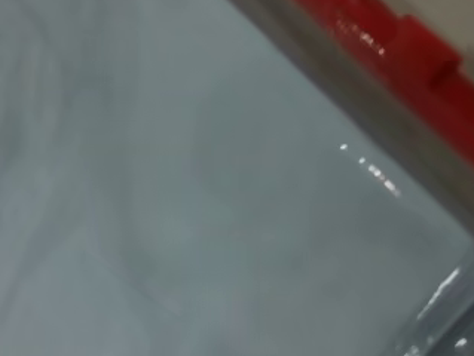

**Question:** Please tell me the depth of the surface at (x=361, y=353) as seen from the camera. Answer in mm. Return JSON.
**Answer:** {"result_mm": 164}

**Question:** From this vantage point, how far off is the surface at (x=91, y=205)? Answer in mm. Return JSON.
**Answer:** {"result_mm": 198}

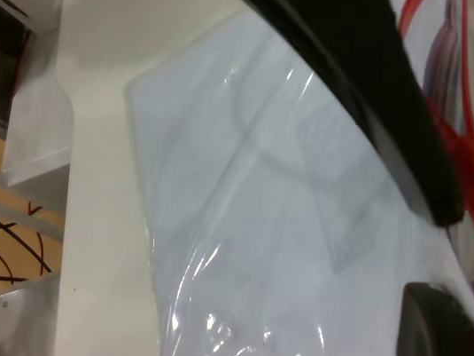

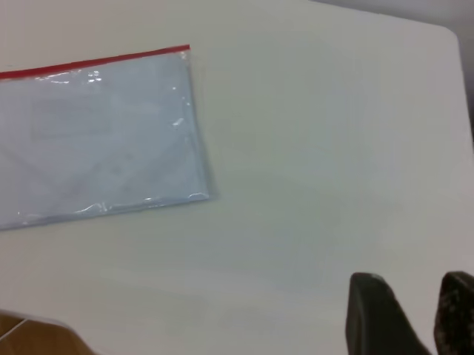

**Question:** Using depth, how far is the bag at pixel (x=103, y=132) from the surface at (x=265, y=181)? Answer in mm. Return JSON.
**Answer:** {"result_mm": 209}

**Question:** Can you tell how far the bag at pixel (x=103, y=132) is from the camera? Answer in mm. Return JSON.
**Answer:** {"result_mm": 562}

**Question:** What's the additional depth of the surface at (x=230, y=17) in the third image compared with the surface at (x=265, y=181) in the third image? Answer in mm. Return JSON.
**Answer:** {"result_mm": 147}

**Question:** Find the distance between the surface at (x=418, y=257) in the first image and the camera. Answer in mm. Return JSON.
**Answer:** {"result_mm": 161}

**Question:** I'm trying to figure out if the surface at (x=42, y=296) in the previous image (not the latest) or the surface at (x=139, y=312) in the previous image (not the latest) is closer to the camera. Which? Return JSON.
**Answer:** {"result": "surface at (x=139, y=312) in the previous image (not the latest)"}

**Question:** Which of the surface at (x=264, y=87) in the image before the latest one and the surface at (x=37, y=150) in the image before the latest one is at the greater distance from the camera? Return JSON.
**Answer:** {"result": "surface at (x=37, y=150) in the image before the latest one"}

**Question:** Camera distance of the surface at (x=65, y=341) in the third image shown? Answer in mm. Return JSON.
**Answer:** {"result_mm": 444}

